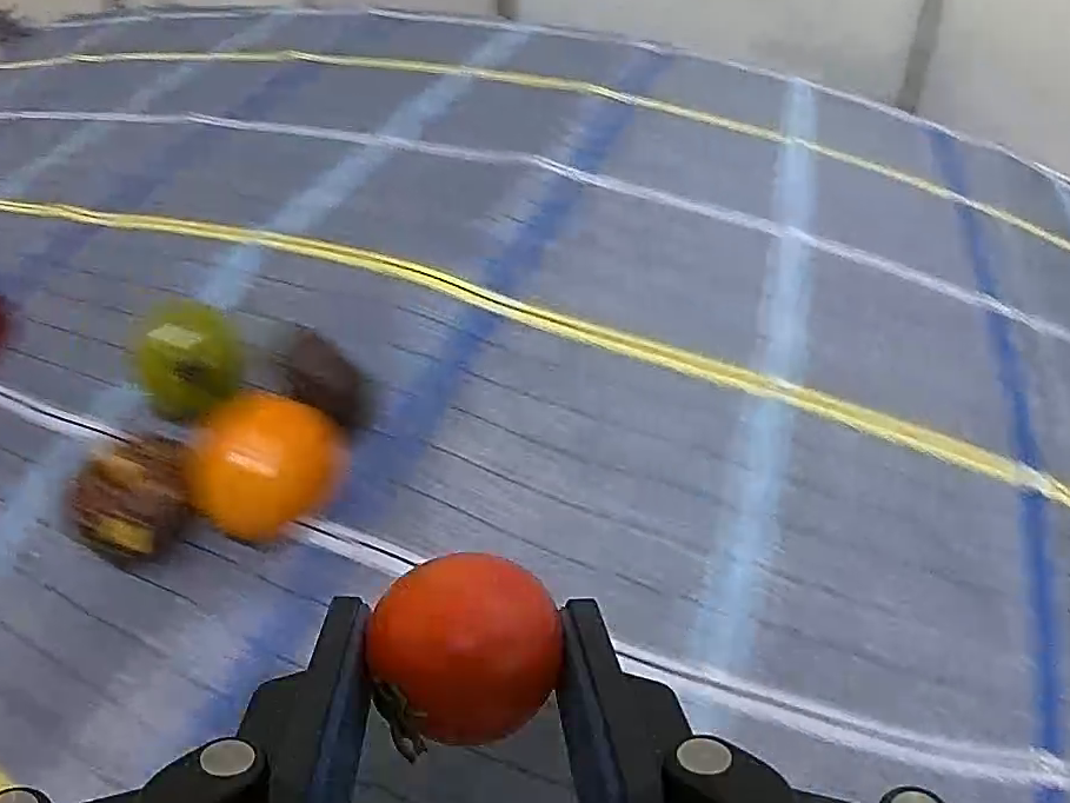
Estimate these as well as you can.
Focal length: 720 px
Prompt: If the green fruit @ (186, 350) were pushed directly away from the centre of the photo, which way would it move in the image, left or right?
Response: Left.

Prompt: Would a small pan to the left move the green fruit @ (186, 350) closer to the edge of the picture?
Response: No.

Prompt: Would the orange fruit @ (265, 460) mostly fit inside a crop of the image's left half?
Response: Yes.

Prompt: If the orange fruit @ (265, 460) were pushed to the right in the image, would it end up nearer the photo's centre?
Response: Yes.

